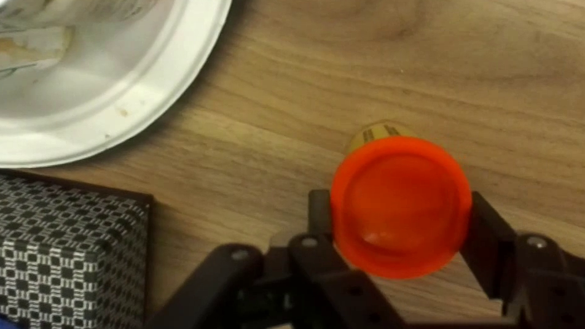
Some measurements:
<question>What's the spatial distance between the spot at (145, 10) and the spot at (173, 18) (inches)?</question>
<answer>0.6 in.</answer>
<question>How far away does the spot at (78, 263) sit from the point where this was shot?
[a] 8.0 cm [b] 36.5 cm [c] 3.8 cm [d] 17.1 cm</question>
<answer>[d] 17.1 cm</answer>
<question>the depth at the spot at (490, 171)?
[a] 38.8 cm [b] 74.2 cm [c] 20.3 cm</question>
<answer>[c] 20.3 cm</answer>
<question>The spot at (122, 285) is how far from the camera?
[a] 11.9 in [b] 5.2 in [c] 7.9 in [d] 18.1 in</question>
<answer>[c] 7.9 in</answer>
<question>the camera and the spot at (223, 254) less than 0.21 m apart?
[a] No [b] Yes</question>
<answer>[b] Yes</answer>
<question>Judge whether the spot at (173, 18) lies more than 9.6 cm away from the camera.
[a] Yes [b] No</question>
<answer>[a] Yes</answer>
